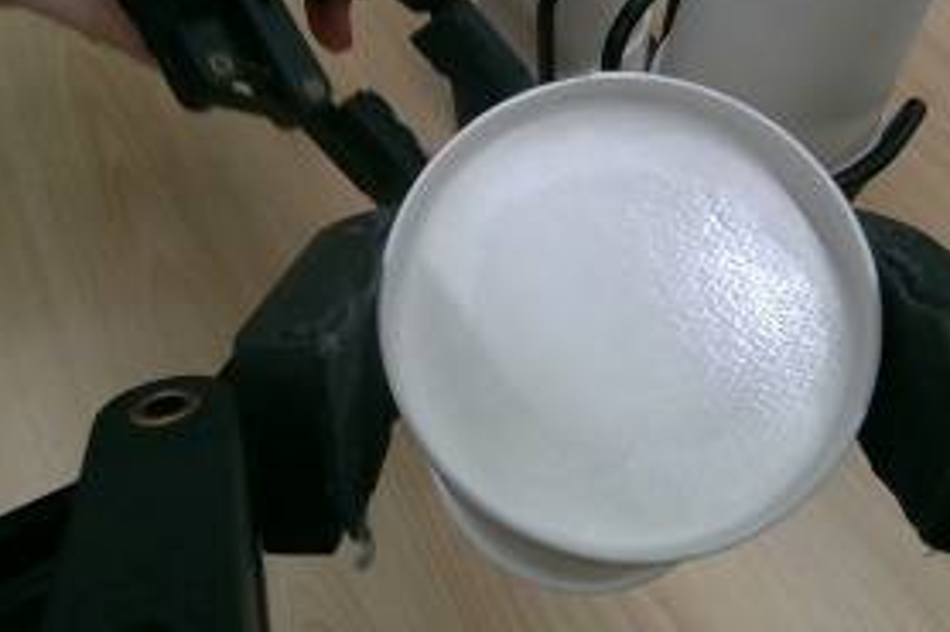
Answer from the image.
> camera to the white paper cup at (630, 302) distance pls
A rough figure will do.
About 0.08 meters.
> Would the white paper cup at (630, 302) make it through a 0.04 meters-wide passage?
No
